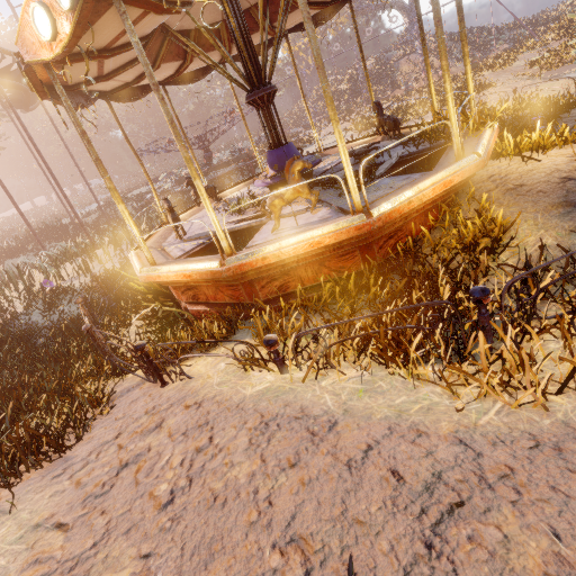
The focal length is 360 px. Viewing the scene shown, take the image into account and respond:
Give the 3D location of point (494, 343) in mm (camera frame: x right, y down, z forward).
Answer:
(2005, 540, 3708)

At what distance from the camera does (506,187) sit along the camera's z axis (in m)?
5.48

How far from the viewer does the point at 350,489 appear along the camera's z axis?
2.20 m

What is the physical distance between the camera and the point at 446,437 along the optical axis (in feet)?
8.17

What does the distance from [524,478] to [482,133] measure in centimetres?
579

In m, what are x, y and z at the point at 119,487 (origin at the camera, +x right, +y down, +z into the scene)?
(-1.39, 1.63, 2.92)

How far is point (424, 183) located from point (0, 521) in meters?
5.77

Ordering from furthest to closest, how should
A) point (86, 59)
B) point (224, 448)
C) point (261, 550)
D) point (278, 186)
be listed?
1. point (278, 186)
2. point (86, 59)
3. point (224, 448)
4. point (261, 550)

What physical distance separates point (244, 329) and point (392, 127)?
20.8ft

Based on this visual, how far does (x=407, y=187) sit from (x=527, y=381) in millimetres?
3387

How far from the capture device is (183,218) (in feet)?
32.1

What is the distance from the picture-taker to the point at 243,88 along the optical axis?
716 cm

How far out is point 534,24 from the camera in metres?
42.2

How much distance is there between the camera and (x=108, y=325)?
8765mm

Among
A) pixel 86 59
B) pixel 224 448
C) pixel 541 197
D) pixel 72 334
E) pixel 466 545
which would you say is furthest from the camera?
pixel 72 334

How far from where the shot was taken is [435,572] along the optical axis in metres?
1.72

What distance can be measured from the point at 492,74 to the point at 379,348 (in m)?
26.6

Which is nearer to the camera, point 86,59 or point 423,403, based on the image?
point 423,403

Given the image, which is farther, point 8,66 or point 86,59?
point 8,66

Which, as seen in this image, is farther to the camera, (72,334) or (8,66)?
(8,66)

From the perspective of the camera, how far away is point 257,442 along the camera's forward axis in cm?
280

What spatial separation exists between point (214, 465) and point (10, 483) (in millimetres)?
2359

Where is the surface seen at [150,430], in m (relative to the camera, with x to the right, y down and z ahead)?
(-1.43, 1.46, 3.65)
